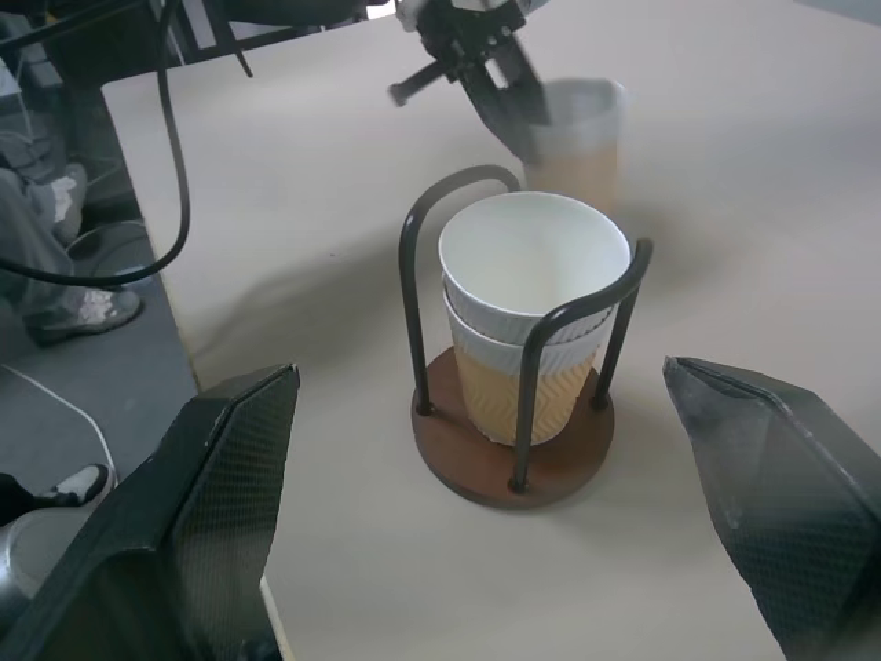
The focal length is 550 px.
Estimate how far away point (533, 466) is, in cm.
26.2
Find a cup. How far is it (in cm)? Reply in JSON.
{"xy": [576, 148], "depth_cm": 32.7}
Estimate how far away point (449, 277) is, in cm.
20.8
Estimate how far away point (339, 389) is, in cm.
30.7
